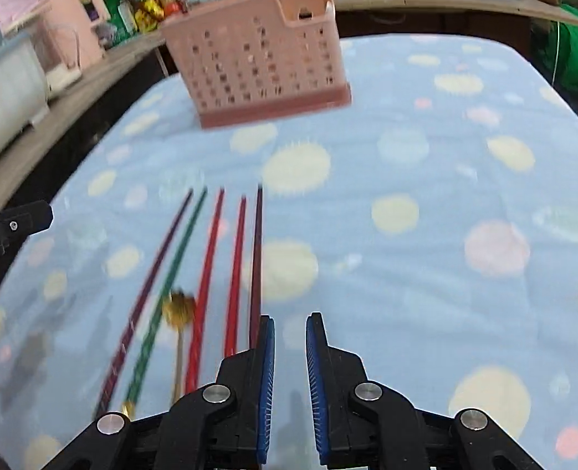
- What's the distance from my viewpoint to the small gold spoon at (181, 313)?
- About 223 millimetres from the camera.
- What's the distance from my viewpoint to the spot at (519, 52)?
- About 701 millimetres from the camera.
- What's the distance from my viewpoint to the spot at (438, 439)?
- About 65 millimetres from the camera.
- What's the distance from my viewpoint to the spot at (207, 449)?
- About 60 millimetres from the camera.
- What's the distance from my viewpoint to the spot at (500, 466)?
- About 50 millimetres from the camera.
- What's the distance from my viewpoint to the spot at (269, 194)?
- About 291 millimetres from the camera.
